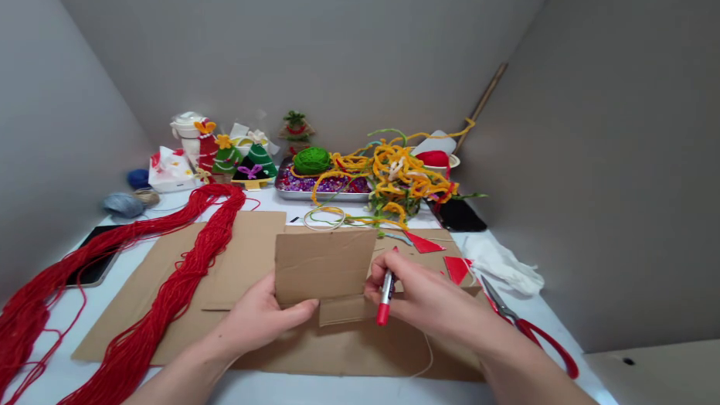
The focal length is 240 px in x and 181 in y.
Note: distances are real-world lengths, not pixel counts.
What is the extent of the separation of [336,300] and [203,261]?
0.23 metres

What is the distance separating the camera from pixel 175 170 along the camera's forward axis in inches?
18.86

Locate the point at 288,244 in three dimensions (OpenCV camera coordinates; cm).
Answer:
(-6.5, 5.1, 21.0)

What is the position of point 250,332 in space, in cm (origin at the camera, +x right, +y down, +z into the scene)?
(-9.9, 16.0, 19.2)

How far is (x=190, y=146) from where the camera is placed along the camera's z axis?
50.1 cm

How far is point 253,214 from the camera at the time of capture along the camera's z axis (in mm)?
455

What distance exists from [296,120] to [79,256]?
53.2 centimetres

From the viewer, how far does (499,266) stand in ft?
1.44

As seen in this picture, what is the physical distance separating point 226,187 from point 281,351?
1.434ft

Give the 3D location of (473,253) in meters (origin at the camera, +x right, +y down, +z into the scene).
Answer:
(0.193, 0.123, 0.469)

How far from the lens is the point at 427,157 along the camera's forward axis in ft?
1.94

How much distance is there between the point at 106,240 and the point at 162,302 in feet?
0.67

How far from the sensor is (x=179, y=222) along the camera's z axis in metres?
0.40

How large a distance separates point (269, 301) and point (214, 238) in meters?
0.22

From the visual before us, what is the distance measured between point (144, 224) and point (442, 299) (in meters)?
0.49

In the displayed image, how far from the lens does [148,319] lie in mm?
232

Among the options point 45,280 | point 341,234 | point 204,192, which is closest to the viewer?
point 341,234

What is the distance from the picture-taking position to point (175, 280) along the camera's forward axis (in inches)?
11.12

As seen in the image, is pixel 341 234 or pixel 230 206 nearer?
pixel 341 234

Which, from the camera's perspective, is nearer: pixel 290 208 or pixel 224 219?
pixel 224 219

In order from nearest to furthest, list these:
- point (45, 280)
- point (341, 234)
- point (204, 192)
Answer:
1. point (341, 234)
2. point (45, 280)
3. point (204, 192)

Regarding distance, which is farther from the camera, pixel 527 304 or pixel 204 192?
pixel 204 192

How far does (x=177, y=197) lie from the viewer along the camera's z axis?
1.593ft
